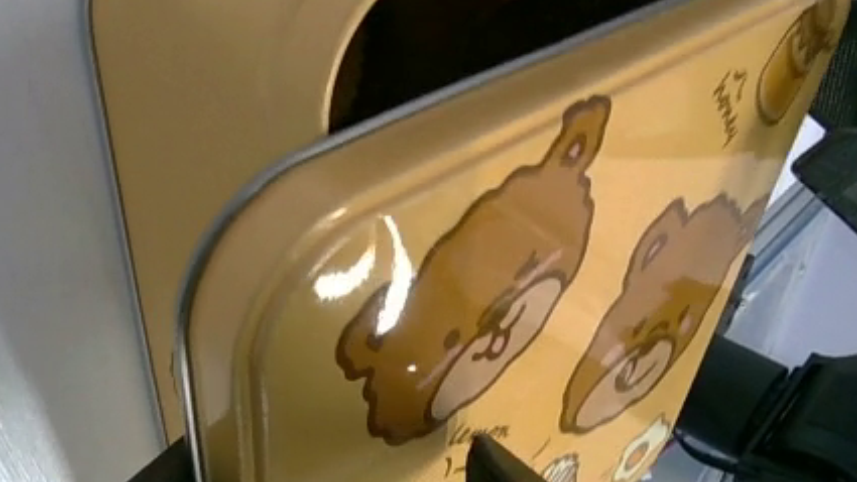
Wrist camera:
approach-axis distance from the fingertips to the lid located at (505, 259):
0.9 cm.
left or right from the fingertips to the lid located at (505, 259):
Right.
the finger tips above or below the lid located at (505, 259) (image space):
Below.
